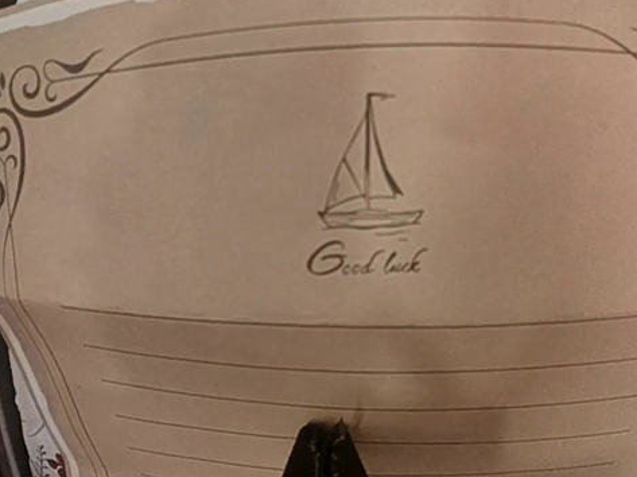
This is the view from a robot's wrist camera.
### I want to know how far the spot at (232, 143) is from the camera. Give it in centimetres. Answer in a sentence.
That's 7.6 centimetres.

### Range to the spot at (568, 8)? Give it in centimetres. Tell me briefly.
6.1 centimetres, roughly.

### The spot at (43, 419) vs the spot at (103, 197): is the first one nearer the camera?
No

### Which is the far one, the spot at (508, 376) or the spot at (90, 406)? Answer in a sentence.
The spot at (90, 406) lies farther out.

